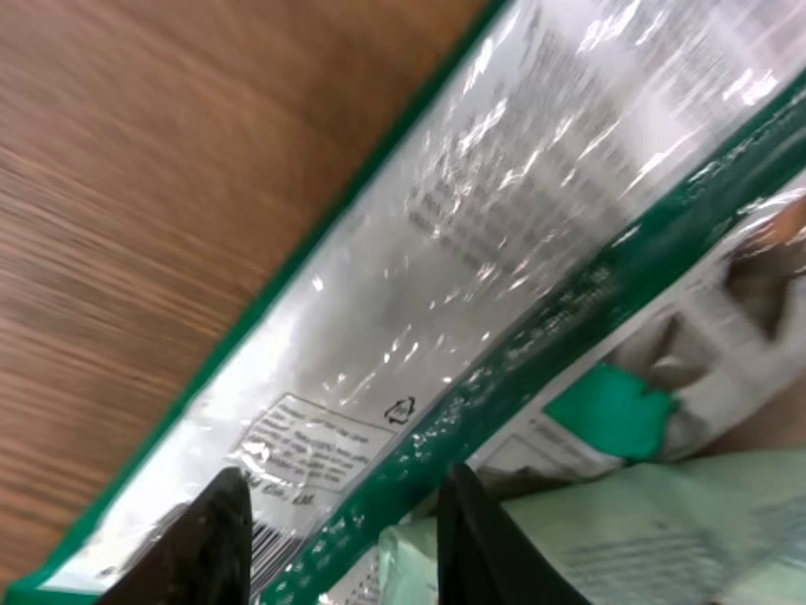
**For a person standing where the camera is and facing the same way, which hand, right or left, is nearer to the package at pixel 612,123?**
Right

**Sweeping right in the camera image, does the gripper travel away from or toward the pale green plastic packet at pixel 709,530?**
Toward

